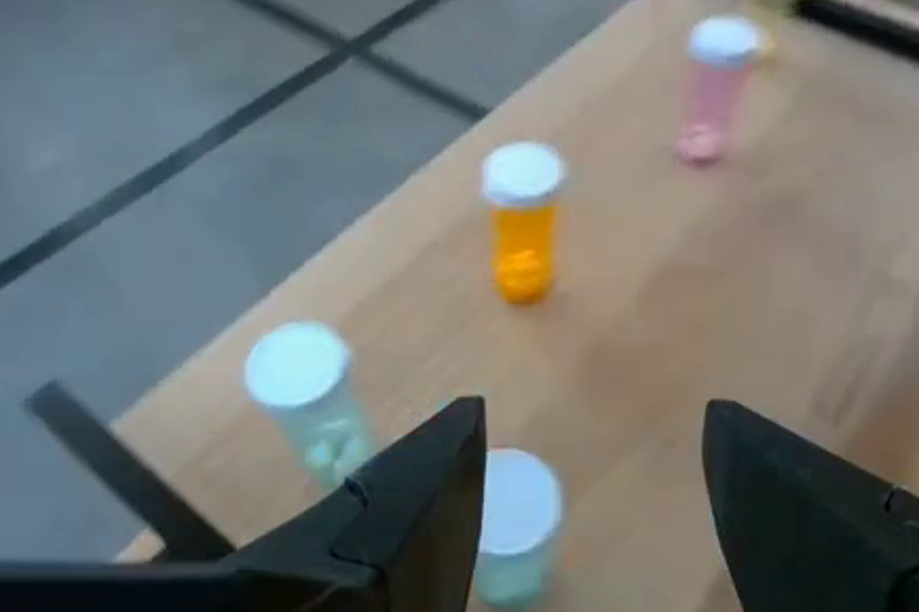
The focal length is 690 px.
> Held up as a printed transparency and seen from its printed side, which side of the pink bottle at pixel (725, 36) would the white cap at pixel (524, 167) be on, left or right?
(A) left
(B) right
(A)
> Were the pink bottle at pixel (725, 36) swapped with the white cap at pixel (524, 167), would the pink bottle at pixel (725, 36) move toward the left side of the frame?
(A) no
(B) yes
(B)
